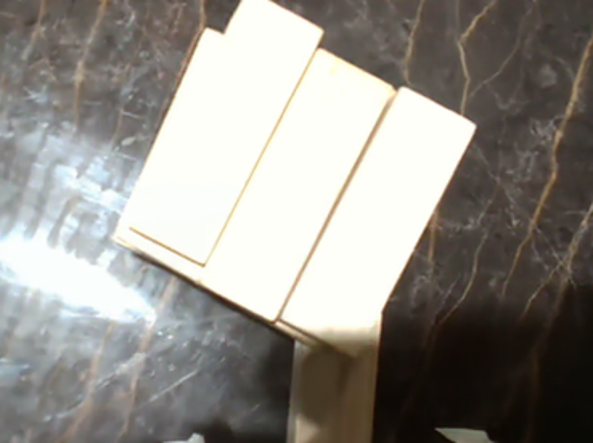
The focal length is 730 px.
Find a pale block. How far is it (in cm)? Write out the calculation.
Location: (338, 103)
Opposite edges: (235, 302), (356, 68)
Span in pixels = sqrt((356 - 235)^2 + (302 - 68)^2) = 263 px
Real span: about 7.6 cm
Distance from the camera = focal length * real span / span in pixels = 730 * 7.6 / 263 = 21.1 cm
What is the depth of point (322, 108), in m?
0.209
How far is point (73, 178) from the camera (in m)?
0.277
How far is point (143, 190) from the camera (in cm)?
21.1
